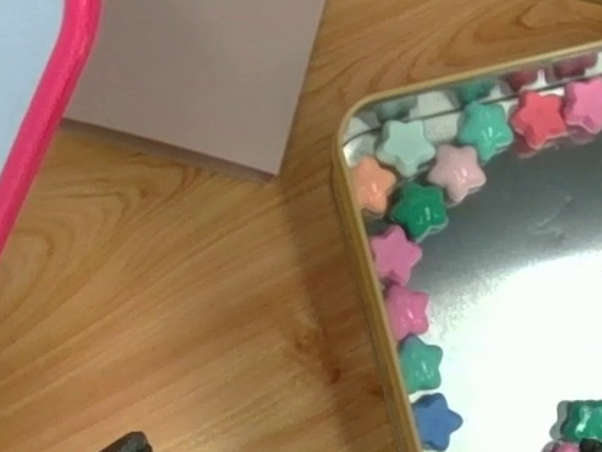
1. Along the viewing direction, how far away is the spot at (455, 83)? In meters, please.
0.368 m
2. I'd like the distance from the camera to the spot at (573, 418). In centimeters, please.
37.8 cm
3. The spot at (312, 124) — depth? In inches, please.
16.4 in
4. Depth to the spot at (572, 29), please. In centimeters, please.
42.6 cm
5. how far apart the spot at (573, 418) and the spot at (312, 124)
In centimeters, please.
16.8 cm
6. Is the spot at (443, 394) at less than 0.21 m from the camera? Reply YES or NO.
NO
